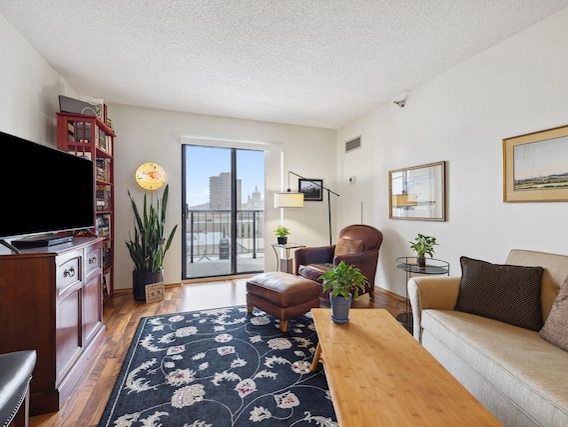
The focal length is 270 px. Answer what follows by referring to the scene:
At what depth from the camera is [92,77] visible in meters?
2.97

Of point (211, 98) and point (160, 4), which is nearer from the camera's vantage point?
point (160, 4)

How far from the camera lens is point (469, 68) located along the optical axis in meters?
2.63

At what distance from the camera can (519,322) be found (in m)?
1.69

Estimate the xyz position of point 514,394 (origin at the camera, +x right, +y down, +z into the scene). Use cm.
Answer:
(102, 80, 120)

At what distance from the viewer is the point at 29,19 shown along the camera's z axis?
6.78ft

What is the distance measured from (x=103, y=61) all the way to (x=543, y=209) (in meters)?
4.06

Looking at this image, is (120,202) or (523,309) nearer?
(523,309)

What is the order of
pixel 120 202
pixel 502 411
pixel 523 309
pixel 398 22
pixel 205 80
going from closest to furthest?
1. pixel 502 411
2. pixel 523 309
3. pixel 398 22
4. pixel 205 80
5. pixel 120 202

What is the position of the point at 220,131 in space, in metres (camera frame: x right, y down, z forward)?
(-0.99, -1.27, 4.24)

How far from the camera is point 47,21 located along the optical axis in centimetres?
209

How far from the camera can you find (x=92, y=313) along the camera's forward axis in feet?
7.12

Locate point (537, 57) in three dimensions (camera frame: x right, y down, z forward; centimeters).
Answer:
(197, -121, 212)

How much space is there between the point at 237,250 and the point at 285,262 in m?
1.03

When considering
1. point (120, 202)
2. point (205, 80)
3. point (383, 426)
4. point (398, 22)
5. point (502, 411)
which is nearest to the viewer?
point (383, 426)

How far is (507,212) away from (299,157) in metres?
3.04

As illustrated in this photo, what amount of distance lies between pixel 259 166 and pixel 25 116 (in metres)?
2.94

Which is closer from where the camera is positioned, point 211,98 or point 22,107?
point 22,107

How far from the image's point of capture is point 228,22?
83.0 inches

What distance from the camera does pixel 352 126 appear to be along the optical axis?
447 cm

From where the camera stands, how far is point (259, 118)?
14.3ft

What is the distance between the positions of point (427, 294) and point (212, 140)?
3.54m

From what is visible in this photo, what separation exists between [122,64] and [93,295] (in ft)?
7.20
